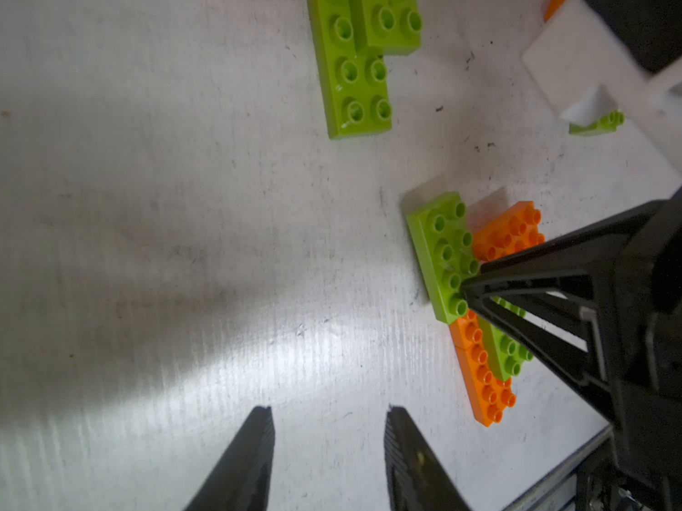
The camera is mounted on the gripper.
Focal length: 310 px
Determine whether the gripper is lined up with the small green square brick seen at (436, 225) to a tolerance of 4 cm. -> No
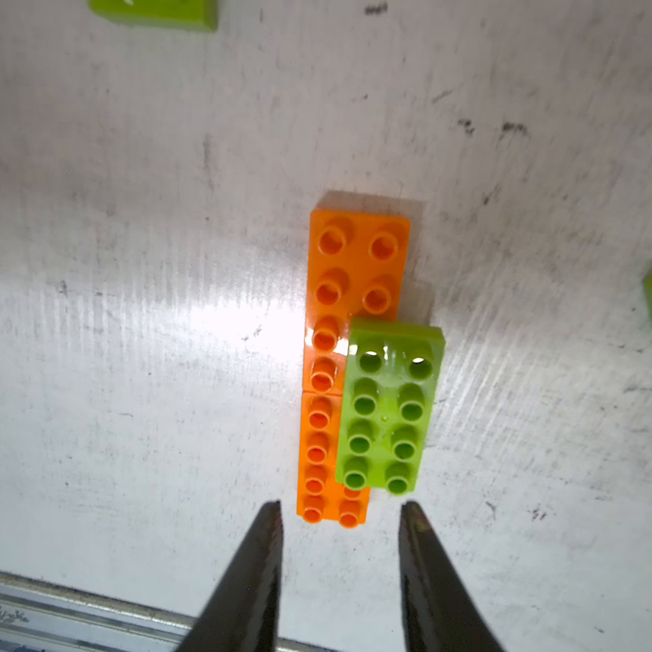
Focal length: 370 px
Determine whether the gripper is lined up with the orange block seen at (326, 499) to a tolerance of 2 cm. -> No
